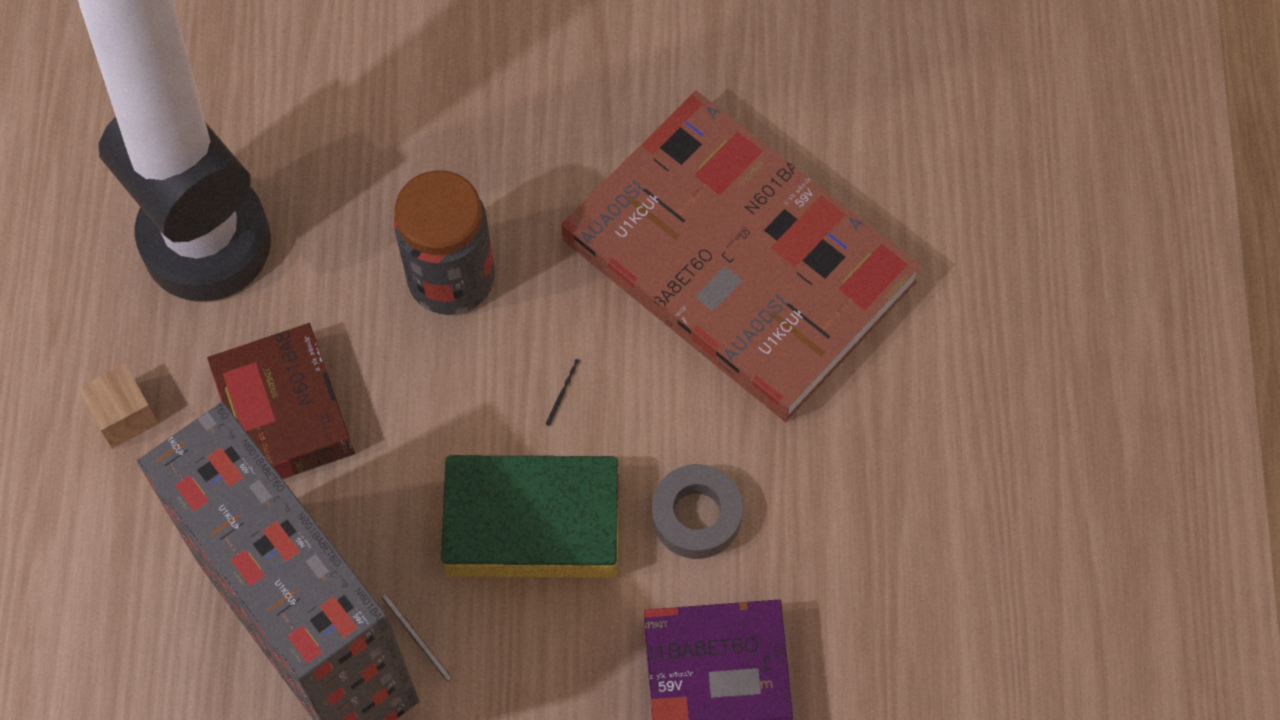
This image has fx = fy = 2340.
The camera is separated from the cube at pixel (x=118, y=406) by 157cm.
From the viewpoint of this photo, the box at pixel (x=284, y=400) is 157cm away.
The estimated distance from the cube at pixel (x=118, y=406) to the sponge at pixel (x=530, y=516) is 29cm.
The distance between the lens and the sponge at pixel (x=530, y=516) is 154cm.
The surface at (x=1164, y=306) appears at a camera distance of 163cm.
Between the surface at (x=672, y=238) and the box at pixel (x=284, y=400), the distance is 29cm.
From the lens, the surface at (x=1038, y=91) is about 169cm away.
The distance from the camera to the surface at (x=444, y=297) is 160cm.
